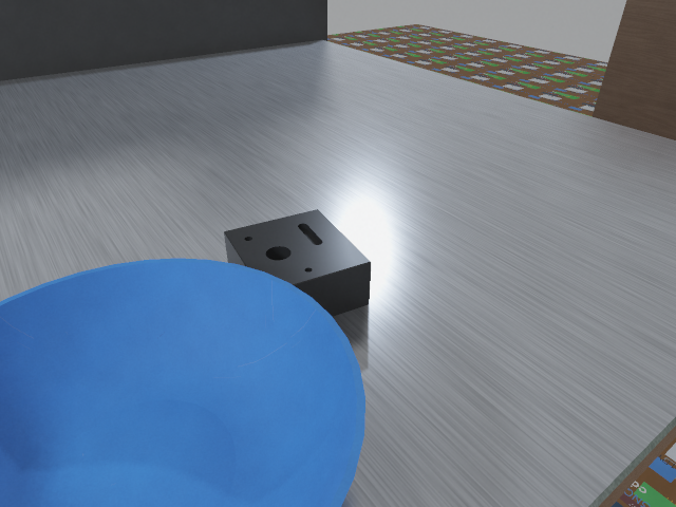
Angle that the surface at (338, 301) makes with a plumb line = 0 deg
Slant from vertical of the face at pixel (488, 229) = 90 deg
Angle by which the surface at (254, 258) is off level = 0 deg
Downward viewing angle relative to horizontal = 34 deg
